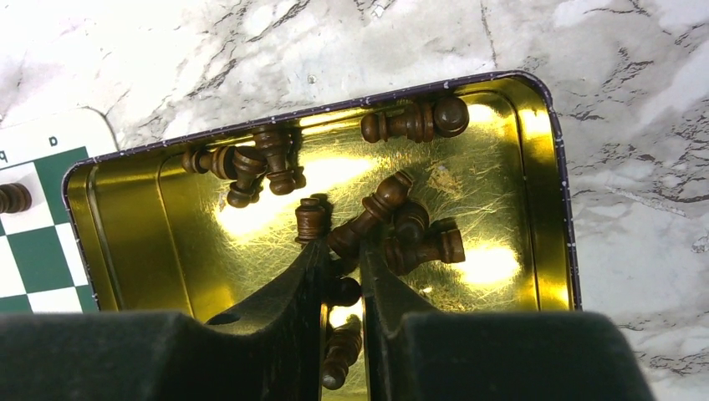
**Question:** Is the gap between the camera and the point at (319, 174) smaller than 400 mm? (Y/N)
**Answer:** Y

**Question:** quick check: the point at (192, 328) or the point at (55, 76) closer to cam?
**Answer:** The point at (192, 328)

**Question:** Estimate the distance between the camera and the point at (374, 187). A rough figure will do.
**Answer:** Around 163 mm

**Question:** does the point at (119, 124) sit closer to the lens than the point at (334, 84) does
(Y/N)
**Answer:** N

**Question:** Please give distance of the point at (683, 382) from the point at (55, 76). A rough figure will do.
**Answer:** Around 332 mm

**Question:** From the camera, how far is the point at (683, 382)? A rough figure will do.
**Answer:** Around 154 mm

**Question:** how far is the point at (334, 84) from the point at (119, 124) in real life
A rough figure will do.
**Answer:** Around 116 mm

